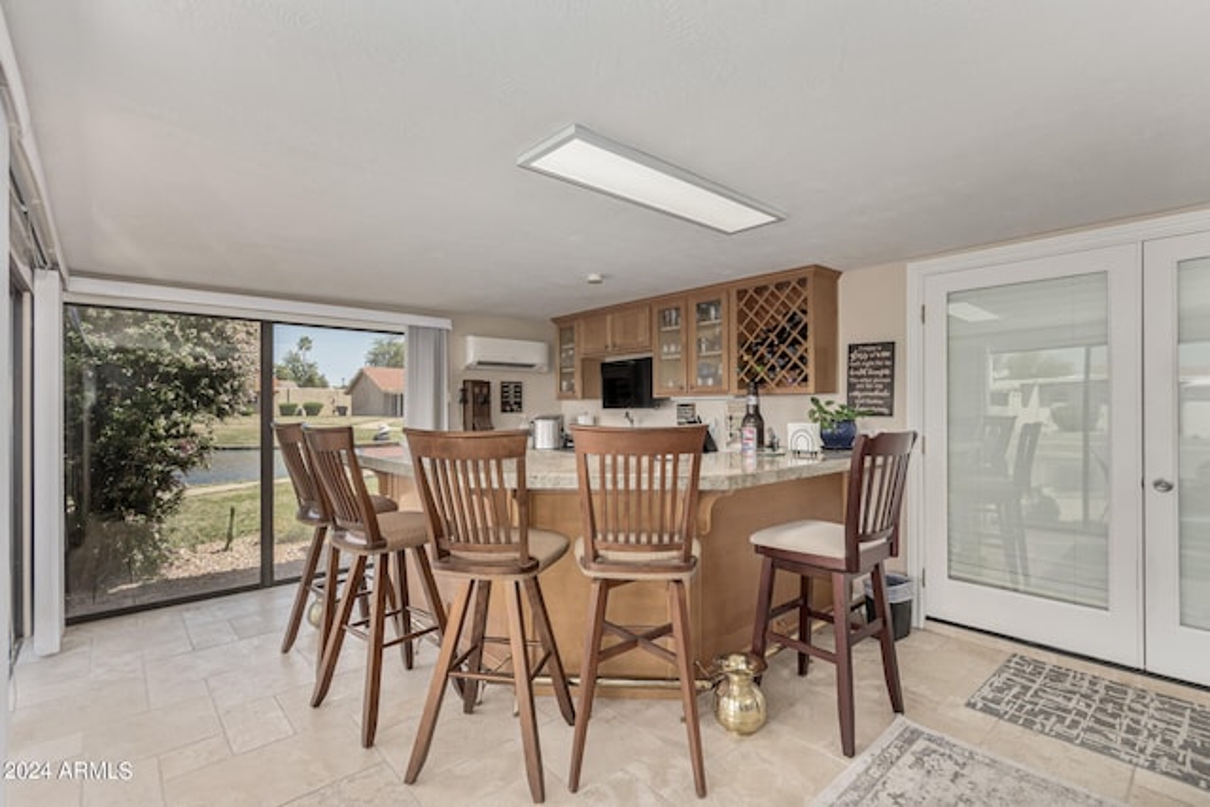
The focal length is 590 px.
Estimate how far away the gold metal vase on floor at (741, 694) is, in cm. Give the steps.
Endpoints: (738, 653), (742, 735)
Physical size ≈ 31.6 cm
Apparent size = √((742 − 738)² + (735 − 653)²) = 82 px
Distance from the camera = focal length × physical size ÷ apparent size = 590 × 31.6 ÷ 82 = 227.4 cm
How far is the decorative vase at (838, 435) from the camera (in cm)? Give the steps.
Endpoints: (819, 434), (856, 434)
Physical size ≈ 22.7 cm
Apparent size = 856 − 819 = 37 px
Distance from the camera = focal length × physical size ÷ apparent size = 590 × 22.7 ÷ 37 = 362.0 cm
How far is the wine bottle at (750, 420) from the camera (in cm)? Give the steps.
Endpoints: (752, 380), (752, 451)
Physical size ≈ 38.3 cm
Apparent size = 451 − 380 = 71 px
Distance from the camera = focal length × physical size ÷ apparent size = 590 × 38.3 ÷ 71 = 318.3 cm
